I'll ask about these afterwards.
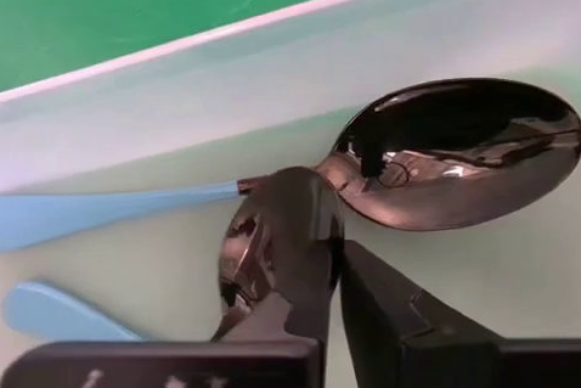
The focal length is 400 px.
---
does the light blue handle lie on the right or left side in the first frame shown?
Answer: Left
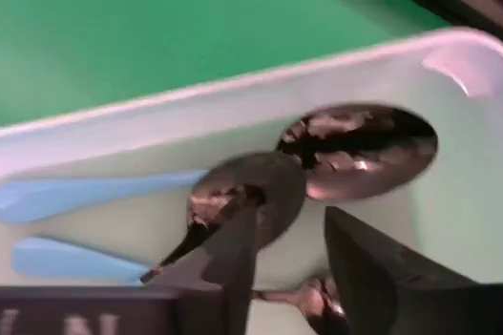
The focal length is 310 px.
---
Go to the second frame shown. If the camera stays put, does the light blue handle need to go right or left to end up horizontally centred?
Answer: Right
